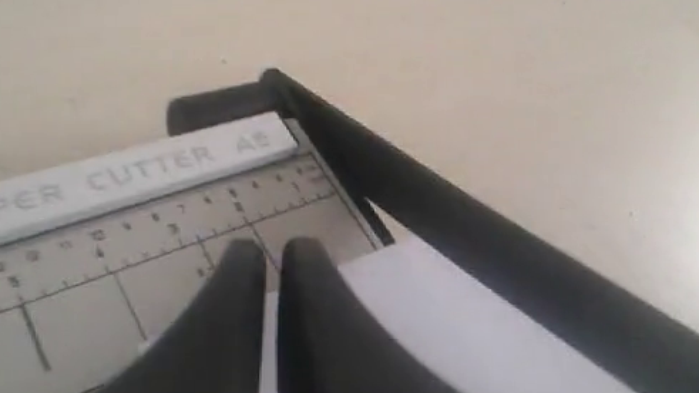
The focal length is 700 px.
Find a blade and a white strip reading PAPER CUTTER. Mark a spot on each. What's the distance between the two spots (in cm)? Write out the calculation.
Blade: at (471, 235), depth ~ 22.2 cm
White strip reading PAPER CUTTER: at (60, 198), depth ~ 21.1 cm
Gap across the image ~ 12.7 cm
Depth gap = 22.2 - 21.1 = 1.1 cm
Distance = sqrt(gap across the image**2 + depth gap**2) = sqrt(12.7**2 + 1.1**2) = 12.7 cm
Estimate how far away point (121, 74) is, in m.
0.316
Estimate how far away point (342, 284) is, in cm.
9.9
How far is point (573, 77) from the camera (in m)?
0.422
